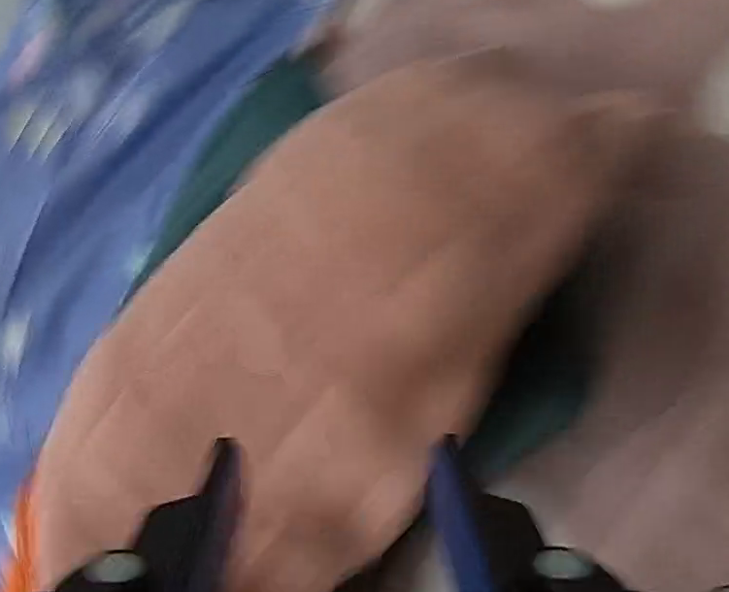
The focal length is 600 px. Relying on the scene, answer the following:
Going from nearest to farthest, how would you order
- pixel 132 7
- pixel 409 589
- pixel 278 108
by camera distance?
pixel 409 589
pixel 278 108
pixel 132 7

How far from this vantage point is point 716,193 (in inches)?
6.47

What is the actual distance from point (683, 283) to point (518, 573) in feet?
0.39

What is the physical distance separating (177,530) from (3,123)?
108.3cm

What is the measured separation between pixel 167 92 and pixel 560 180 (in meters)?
0.88

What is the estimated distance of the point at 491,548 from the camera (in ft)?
0.27

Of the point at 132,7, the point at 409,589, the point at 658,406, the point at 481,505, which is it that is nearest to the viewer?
the point at 481,505

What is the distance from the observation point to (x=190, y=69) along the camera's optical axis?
35.12 inches

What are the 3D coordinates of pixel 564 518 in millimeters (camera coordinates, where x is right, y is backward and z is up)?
(57, -155, -63)

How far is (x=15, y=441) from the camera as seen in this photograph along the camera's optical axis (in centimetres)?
96.7

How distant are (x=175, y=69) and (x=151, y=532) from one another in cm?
94.6

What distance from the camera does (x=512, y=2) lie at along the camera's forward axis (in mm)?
328

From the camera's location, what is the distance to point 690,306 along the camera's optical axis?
0.16 meters

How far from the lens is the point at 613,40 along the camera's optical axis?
242mm

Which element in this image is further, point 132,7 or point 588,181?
point 132,7

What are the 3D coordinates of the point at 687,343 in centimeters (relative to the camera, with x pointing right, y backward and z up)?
(9.2, -15.2, -1.3)

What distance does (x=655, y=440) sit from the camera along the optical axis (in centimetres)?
14.5

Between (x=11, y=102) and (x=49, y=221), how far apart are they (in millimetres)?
238

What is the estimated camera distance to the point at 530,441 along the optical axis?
177 millimetres

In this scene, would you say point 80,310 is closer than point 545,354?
No

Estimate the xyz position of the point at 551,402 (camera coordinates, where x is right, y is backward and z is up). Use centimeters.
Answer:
(5.8, -17.7, -3.3)

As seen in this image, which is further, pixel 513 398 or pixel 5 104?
pixel 5 104

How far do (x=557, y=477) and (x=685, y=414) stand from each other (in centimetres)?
4.2
